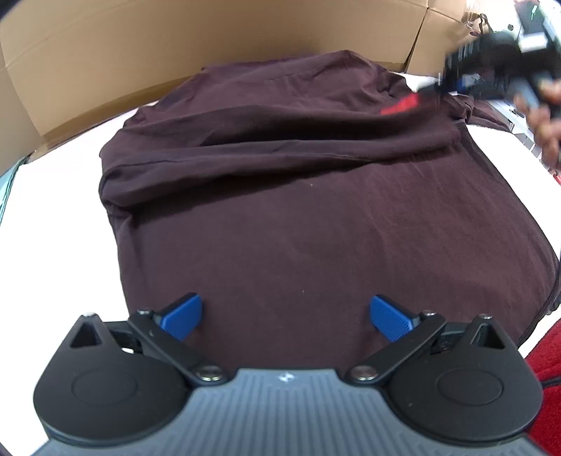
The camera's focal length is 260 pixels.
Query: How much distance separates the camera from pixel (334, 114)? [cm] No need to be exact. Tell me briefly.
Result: The estimated depth of pixel (334, 114) from the camera is 21 centimeters.
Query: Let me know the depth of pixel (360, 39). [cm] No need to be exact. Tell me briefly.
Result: Pixel (360, 39) lies at roughly 32 centimeters from the camera.
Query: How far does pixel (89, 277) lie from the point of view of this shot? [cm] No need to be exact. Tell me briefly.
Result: From the lens, pixel (89, 277) is about 15 centimeters away.
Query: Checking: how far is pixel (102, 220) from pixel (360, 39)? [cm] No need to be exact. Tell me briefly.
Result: Pixel (102, 220) and pixel (360, 39) sit about 43 centimeters from each other.
